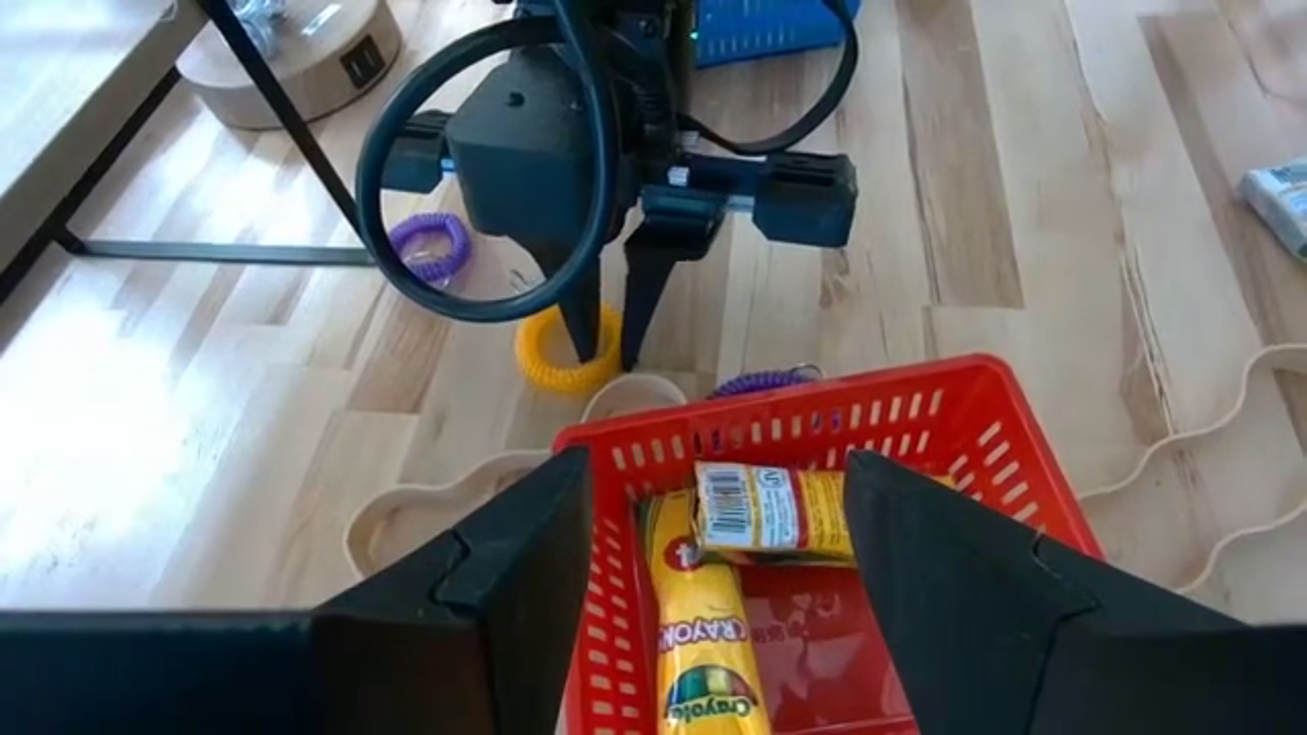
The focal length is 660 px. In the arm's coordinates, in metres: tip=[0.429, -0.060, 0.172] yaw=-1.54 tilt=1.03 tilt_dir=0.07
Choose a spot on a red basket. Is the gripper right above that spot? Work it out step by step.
Red basket: pixel (819, 593)
Going straight down, the gripper lands at: (720, 666)
Gap right in the picture ≈ 0.038 m
Gap up in the picture ≈ 0.033 m
Picture right, in the arm's axes = (cos(yaw), sin(yaw)) = (cos(-1.54), sin(-1.54)) = (0.031, -1.000)
Picture up, in the arm's axes = (-sin(yaw), cos(yaw)) = (1.000, 0.031)
Move = gap right * picture right + gap up * picture up = 0.038 * (0.031, -1.000) + 0.033 * (1.000, 0.031) = (0.034, -0.037) m
Goal = tip + move = (0.429, -0.060) + (0.034, -0.037) = (0.463, -0.097) m
Length of the move = sqrt(0.034^2 + (-0.037)^2) = 0.050 m
Lined up (within 0.02 m)? 0.050 >= 0.02, so no
